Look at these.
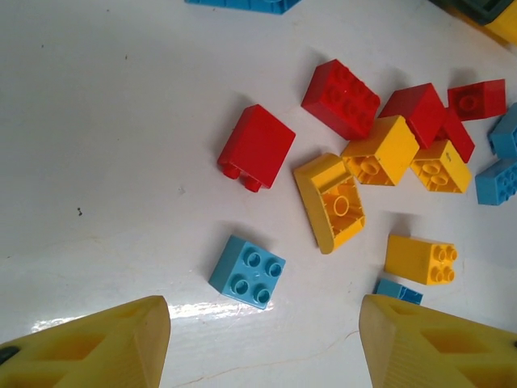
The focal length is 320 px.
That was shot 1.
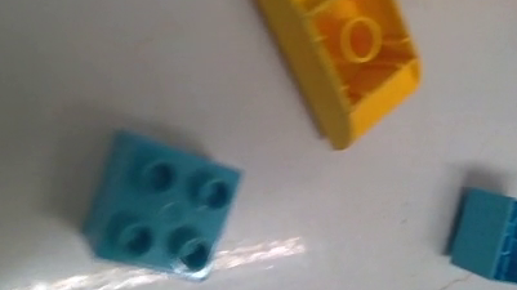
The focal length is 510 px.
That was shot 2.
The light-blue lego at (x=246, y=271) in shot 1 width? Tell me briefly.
I'd put it at 3.6 cm.

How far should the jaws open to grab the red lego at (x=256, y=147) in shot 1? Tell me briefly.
I'd estimate 3.4 cm.

